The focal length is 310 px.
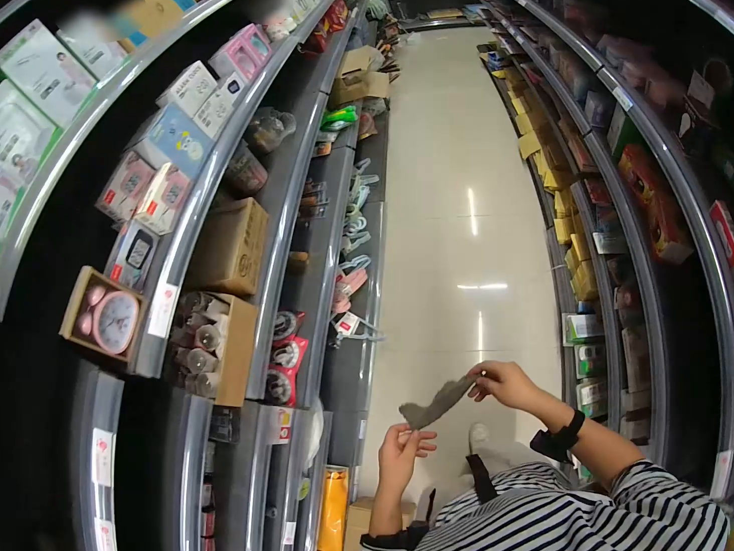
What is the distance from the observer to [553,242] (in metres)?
1.326

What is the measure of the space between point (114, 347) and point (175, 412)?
19.3cm

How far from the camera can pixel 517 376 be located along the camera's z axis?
41.3cm

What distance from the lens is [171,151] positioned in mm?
492

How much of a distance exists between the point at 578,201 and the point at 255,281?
4.023 feet

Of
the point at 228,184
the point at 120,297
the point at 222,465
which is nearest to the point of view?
the point at 120,297

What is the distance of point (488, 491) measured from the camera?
390 mm

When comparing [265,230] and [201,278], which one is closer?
[201,278]

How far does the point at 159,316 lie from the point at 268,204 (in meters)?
0.538

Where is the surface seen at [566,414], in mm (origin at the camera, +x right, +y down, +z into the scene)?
(295, 199, 348)

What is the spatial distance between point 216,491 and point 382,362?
1000 mm

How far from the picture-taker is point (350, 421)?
1.254m

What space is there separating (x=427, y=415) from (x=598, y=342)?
3.452 feet

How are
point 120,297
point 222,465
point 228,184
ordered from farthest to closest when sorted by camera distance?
point 228,184 → point 222,465 → point 120,297

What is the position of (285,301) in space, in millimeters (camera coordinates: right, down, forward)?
(-297, 94, 1102)

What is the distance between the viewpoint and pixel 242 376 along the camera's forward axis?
0.656 metres

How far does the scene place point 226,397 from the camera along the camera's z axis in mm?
604

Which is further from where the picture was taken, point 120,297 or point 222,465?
point 222,465

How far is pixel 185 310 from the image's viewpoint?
0.719 metres

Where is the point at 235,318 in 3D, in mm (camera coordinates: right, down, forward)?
(-302, 98, 658)

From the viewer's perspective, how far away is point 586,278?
3.524ft

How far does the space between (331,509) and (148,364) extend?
1093 millimetres
